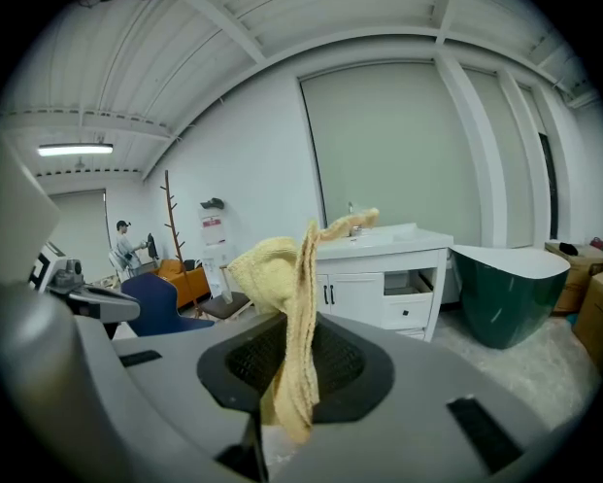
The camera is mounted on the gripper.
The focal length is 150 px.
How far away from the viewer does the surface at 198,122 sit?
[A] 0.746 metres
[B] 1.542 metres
[B]
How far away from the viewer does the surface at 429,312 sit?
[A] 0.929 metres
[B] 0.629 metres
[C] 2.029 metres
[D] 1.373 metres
[B]
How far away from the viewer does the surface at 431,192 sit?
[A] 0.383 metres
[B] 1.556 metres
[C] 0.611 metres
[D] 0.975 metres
[D]
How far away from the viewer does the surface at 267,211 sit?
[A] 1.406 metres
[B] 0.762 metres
[A]
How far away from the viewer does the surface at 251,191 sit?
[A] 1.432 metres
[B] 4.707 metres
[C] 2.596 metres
[A]
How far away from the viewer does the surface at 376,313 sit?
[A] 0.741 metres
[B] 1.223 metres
[A]
